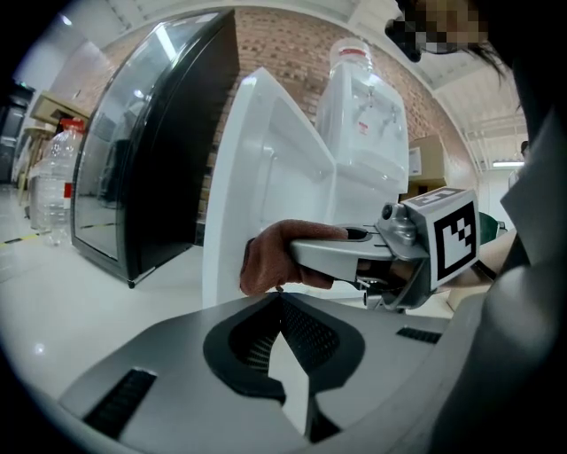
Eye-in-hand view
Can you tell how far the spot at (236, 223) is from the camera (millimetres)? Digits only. 122
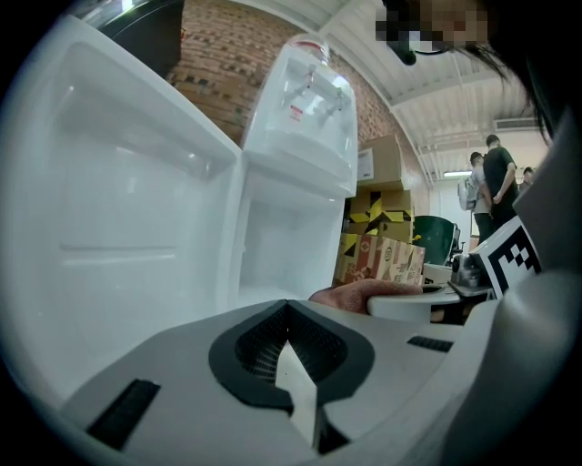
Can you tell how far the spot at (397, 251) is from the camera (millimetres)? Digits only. 461
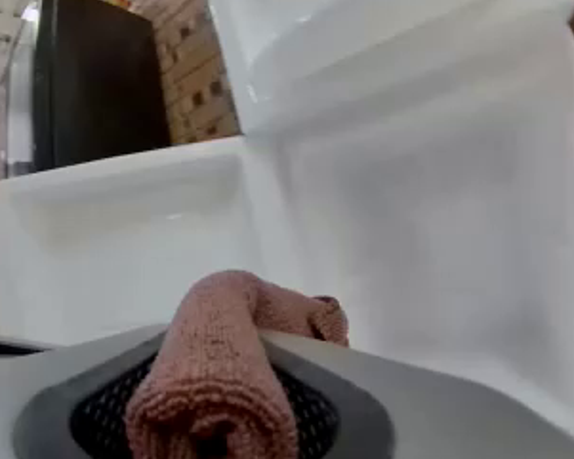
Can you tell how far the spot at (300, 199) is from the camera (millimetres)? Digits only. 286
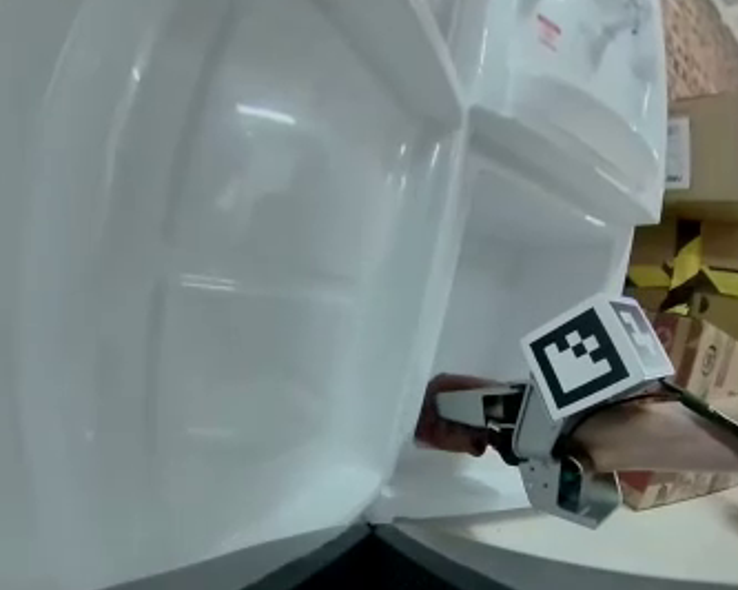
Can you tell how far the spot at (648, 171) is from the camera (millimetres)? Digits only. 292
